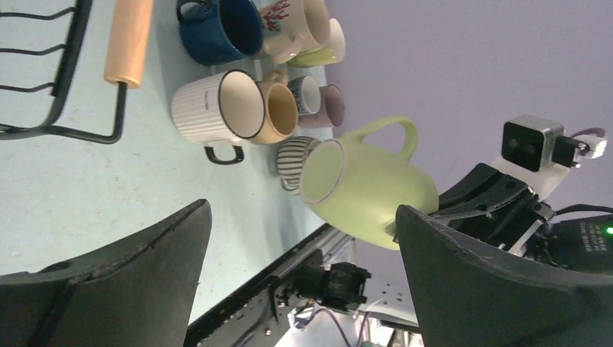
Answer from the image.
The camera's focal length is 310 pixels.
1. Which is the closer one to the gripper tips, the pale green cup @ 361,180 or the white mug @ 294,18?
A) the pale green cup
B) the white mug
A)
